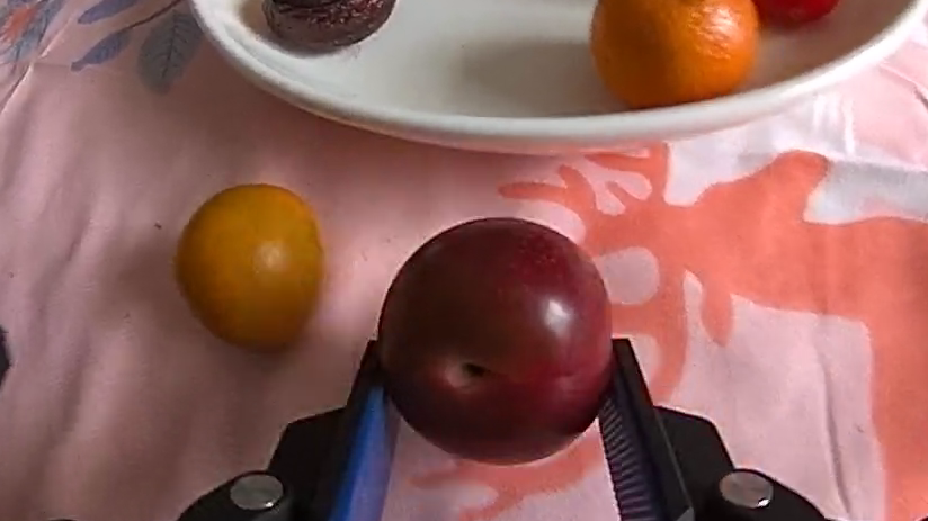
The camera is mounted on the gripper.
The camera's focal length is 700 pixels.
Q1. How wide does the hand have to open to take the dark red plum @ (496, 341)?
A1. About 3.8 centimetres

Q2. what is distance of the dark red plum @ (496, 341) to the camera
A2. About 9.7 centimetres

